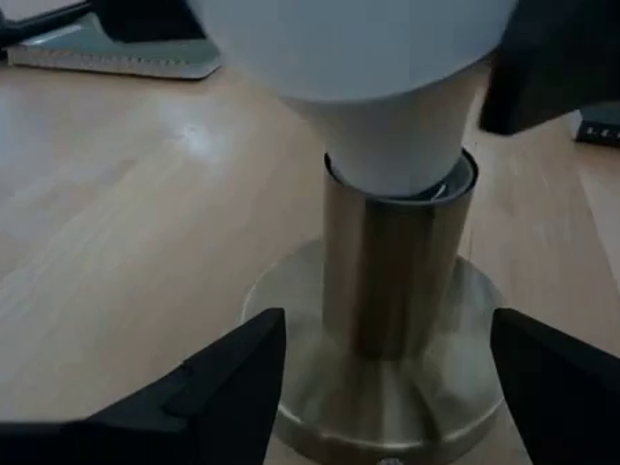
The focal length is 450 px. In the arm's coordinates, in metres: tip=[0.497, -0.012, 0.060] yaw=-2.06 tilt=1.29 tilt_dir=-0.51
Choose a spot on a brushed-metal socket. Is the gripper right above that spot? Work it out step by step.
Brushed-metal socket: at (388, 274)
Spot straight below the gripper: (370, 426)
Error right in the picture ≈ 0.000 m
Error up in the picture ≈ 0.018 m
Picture right, in the arm's axes = (cos(yaw), sin(yaw)) = (cos(-2.06), sin(-2.06)) = (-0.470, -0.883)
Picture up, in the arm's axes = (-sin(yaw), cos(yaw)) = (0.883, -0.470)
Move = error right * picture right + error up * picture up = 0.000 * (-0.470, -0.883) + 0.018 * (0.883, -0.470) = (0.016, -0.008) m
New position = tip + move = (0.497, -0.012) + (0.016, -0.008) = (0.513, -0.020) m
Distance to move = sqrt(0.016^2 + (-0.008)^2) = 0.018 m
Lined up (within 0.02 m)? 0.018 < 0.02, so yes
